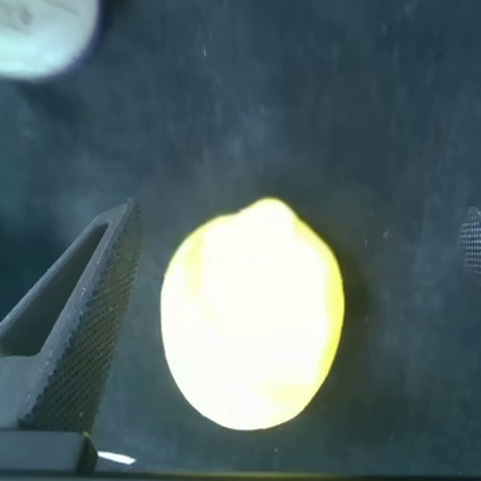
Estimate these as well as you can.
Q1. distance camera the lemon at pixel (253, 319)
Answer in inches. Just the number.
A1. 5.5

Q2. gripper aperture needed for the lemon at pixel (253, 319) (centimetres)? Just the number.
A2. 6.0

